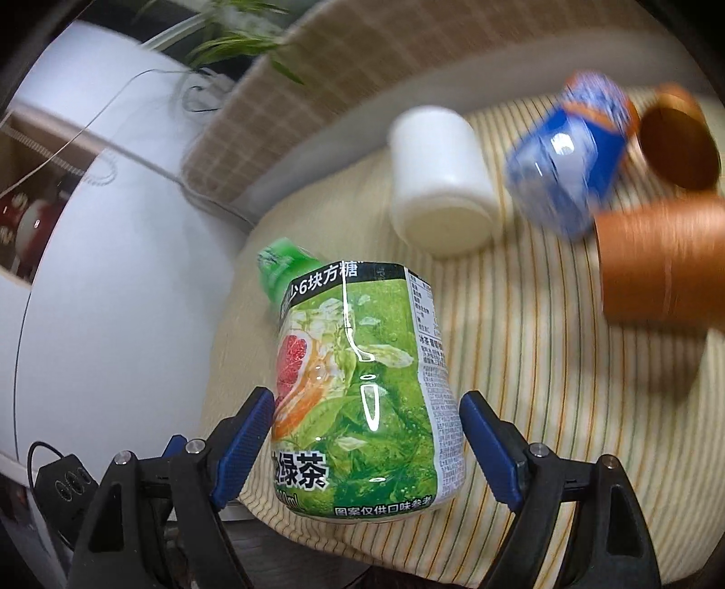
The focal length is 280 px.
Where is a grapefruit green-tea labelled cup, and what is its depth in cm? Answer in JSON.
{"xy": [368, 434], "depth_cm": 8.2}
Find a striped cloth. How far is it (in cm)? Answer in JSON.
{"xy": [527, 336], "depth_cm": 14.5}
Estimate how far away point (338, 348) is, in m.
0.098
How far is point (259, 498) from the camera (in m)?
0.239
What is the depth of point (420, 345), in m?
0.102
